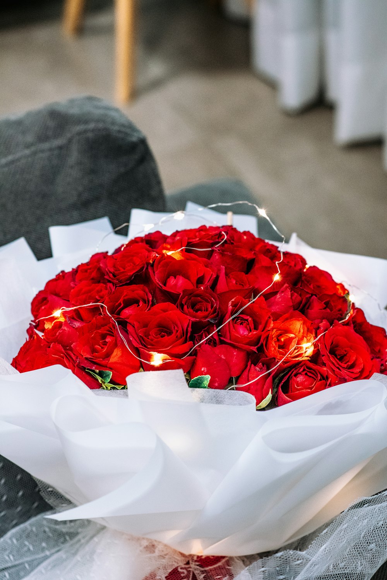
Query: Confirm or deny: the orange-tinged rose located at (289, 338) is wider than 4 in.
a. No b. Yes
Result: a.
